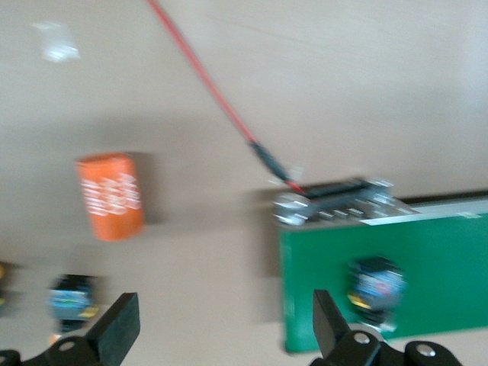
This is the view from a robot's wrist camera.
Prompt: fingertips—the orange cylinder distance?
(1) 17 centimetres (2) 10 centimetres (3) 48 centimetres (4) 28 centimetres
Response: (1)

